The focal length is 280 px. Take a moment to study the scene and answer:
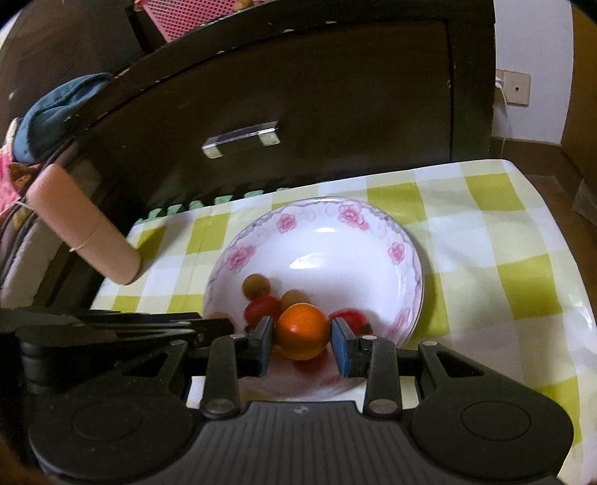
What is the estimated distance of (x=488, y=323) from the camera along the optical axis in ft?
0.579

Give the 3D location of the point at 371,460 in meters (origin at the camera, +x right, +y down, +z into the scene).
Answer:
(0.013, 0.037, 0.040)

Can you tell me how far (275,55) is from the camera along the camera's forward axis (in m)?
0.206

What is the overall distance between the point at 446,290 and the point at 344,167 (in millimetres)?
177

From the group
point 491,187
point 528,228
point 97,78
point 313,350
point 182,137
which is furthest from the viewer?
point 97,78

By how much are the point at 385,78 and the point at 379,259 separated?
169mm

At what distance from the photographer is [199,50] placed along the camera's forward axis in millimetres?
201

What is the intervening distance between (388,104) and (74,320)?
30.2 centimetres

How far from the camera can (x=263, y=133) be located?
0.862 ft

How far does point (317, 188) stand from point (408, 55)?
18.1cm

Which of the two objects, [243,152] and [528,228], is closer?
[528,228]

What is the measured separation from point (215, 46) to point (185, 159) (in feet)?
0.522

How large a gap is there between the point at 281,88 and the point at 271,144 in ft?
0.232

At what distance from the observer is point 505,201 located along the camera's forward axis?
0.223 metres

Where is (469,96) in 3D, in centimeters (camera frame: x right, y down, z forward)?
(16.3, -15.8, 19.8)

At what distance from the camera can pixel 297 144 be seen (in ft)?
0.949

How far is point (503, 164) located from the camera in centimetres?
24.2

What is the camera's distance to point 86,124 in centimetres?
27.4

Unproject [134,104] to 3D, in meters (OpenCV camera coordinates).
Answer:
(-0.201, -0.188, 0.254)

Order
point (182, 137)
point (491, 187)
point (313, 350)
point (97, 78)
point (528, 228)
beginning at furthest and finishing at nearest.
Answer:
1. point (97, 78)
2. point (182, 137)
3. point (491, 187)
4. point (528, 228)
5. point (313, 350)

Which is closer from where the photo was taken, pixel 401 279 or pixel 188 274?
pixel 401 279

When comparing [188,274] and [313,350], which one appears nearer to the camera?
[313,350]

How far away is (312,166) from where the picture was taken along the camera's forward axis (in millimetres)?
310
